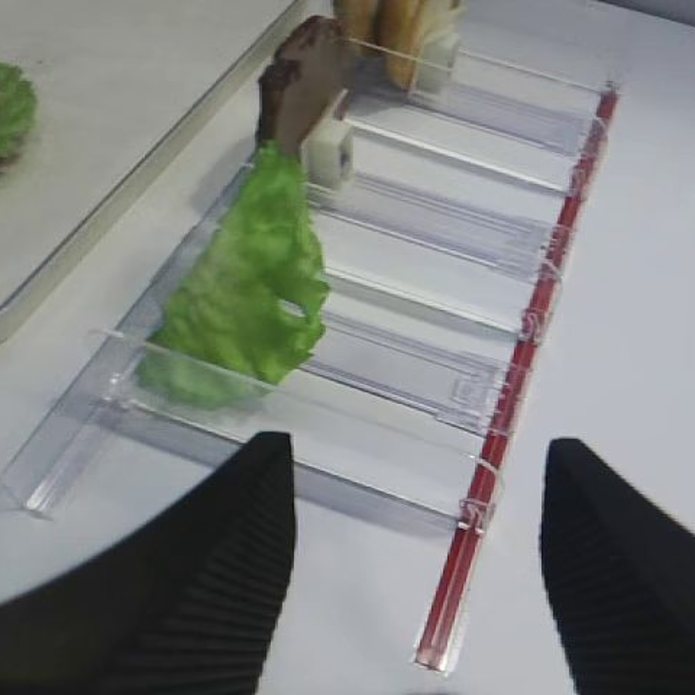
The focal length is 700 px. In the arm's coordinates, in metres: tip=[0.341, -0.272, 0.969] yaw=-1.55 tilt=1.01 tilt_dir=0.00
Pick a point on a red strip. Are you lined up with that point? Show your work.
Red strip: at (519, 393)
Going straight down, the gripper lands at: (400, 671)
Gap right in the image ≈ 0.054 m
Gap up in the image ≈ 0.123 m
Image right, in the arm's axes = (cos(yaw), sin(yaw)) = (cos(-1.55), sin(-1.55)) = (0.021, -1.000)
Image up, in the arm's axes = (-sin(yaw), cos(yaw)) = (1.000, 0.021)
Move = gap right · image right + gap up · image up = 0.054 · (0.021, -1.000) + 0.123 · (1.000, 0.021) = (0.124, -0.051) m
Target = tip + move = (0.341, -0.272) + (0.124, -0.051) = (0.465, -0.323) m
Distance to move = √(0.124² + (-0.051)²) = 0.134 m
Lined up (within 0.02 m)? 0.134 ≥ 0.02, so no
